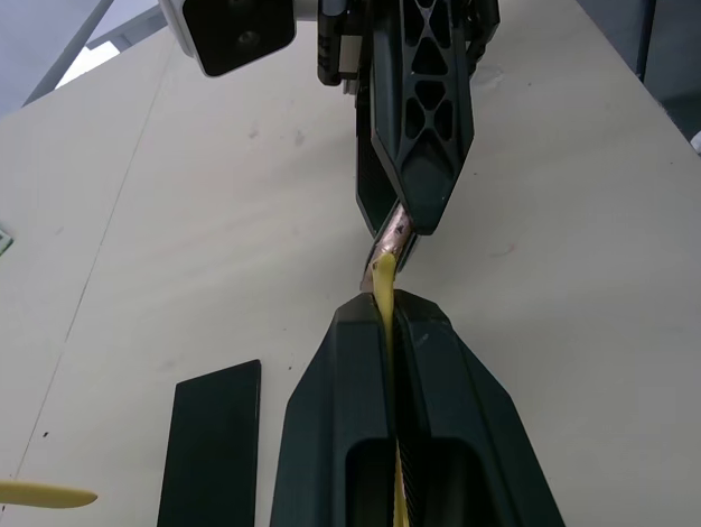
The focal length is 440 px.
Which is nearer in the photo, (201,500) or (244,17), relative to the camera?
(244,17)

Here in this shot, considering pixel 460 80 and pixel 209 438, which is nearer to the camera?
pixel 460 80

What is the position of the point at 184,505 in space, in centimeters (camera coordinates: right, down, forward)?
(-7.8, 11.3, 20.5)

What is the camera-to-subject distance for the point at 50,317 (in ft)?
1.13

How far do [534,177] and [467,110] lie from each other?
116 millimetres

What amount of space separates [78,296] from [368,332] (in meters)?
0.34

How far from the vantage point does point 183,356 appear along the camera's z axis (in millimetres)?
261

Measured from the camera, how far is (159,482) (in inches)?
8.68

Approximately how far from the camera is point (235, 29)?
158mm

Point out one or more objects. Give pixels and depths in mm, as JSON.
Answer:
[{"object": "yellow strap", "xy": [384, 296], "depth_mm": 90}]

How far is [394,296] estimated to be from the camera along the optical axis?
9.2 centimetres

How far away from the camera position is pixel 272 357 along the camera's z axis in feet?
0.77

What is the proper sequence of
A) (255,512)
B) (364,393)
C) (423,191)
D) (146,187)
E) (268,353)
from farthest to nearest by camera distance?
(146,187) > (268,353) > (255,512) > (423,191) > (364,393)

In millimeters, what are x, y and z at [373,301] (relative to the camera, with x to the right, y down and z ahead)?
(5, 8, 90)

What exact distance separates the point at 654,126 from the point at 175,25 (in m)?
0.22

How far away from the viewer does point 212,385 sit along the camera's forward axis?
0.779ft

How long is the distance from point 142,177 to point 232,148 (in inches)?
4.13

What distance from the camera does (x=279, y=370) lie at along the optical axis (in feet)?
0.74
